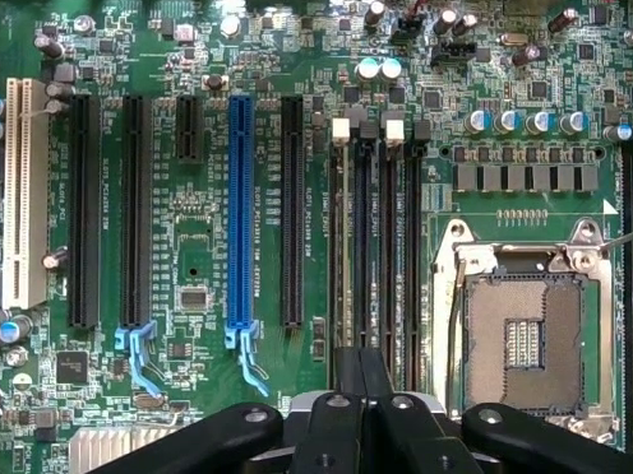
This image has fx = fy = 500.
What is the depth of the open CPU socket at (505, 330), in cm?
21.7
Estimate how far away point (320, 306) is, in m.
0.206
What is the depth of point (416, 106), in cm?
21.0
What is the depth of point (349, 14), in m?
0.210
